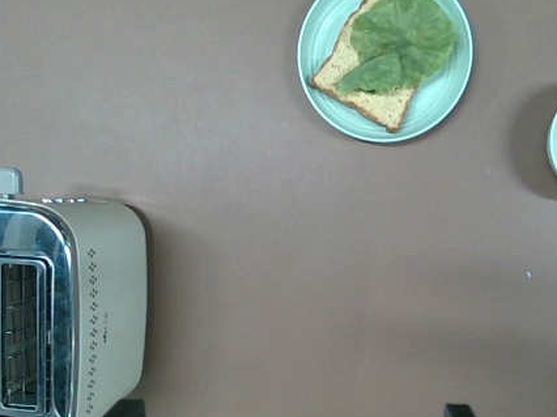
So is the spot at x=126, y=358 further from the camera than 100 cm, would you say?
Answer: Nope.
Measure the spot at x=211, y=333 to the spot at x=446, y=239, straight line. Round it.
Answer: 32 cm.
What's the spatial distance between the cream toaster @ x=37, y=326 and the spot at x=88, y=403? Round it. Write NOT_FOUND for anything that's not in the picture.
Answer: 9 cm.
